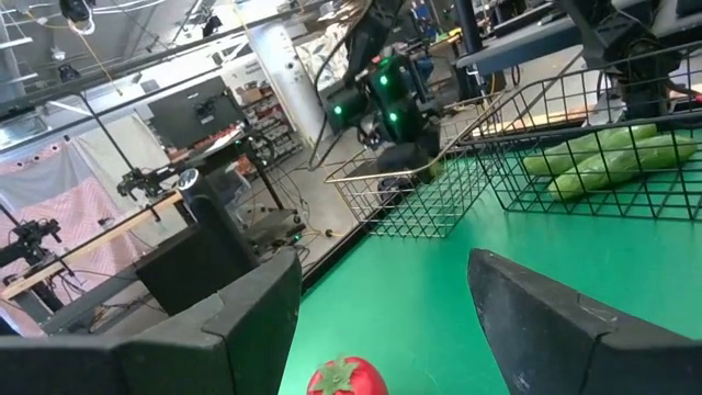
Let me know the depth of the spot at pixel (x=610, y=178). Use inches. Round it.
=> 17in
Is the spot at pixel (x=486, y=263) nearer the camera than the spot at pixel (x=468, y=147), or is it the reverse?
=> the spot at pixel (x=486, y=263)
What's the as-the-crow-flies distance from the spot at pixel (x=610, y=178) to the spot at pixel (x=486, y=263), in inches? Round it.
=> 17in
